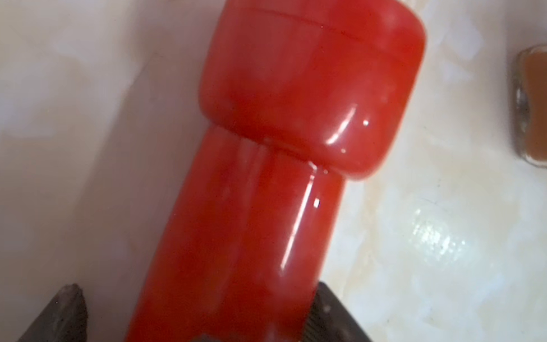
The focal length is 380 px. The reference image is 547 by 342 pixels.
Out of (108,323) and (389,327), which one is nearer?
(108,323)

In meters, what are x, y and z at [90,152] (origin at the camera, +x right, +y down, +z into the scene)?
(-0.047, -0.004, 0.090)

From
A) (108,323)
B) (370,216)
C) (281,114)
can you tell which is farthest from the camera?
(370,216)

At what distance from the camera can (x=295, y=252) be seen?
0.088m

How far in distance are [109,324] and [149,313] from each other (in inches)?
0.88

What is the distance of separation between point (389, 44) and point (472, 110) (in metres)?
0.090

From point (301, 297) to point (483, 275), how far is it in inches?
4.27

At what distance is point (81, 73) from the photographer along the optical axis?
8.6 centimetres

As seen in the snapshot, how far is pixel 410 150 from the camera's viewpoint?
0.477 feet

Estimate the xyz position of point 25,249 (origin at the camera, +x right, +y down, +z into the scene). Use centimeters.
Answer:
(-6.1, 1.9, 8.7)

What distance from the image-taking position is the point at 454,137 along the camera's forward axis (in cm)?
15.5

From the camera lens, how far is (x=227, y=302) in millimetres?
84

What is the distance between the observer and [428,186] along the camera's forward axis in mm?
152

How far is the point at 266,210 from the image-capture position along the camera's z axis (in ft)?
0.273

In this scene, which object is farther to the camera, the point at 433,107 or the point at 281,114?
the point at 433,107

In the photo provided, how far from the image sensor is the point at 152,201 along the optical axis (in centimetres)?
10.1

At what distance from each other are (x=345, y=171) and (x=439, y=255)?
0.088 metres

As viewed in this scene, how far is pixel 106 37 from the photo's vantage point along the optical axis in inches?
3.43

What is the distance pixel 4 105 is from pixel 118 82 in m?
0.028

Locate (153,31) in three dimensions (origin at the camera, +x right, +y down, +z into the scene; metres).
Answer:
(-0.032, -0.035, 0.093)

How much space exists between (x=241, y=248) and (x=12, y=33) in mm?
71

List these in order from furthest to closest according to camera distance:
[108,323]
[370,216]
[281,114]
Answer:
[370,216] > [108,323] > [281,114]

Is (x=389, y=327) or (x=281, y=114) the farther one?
(x=389, y=327)
